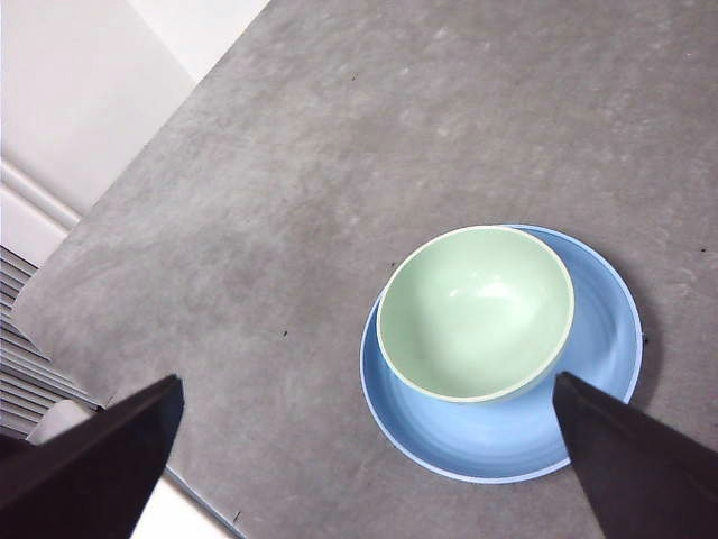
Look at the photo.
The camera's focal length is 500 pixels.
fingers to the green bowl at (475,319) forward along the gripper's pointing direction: 9.9 inches
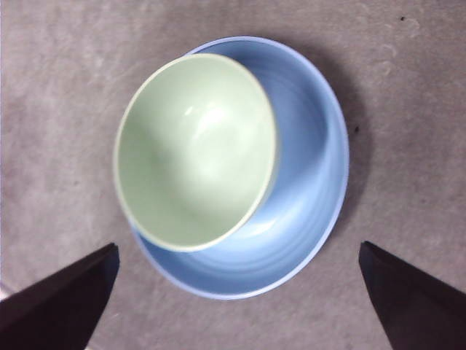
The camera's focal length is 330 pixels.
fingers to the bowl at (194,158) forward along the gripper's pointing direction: 6.8 inches
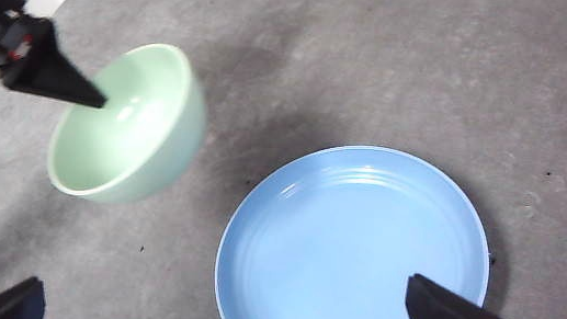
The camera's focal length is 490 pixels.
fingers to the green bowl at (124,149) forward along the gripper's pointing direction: 11.8 inches
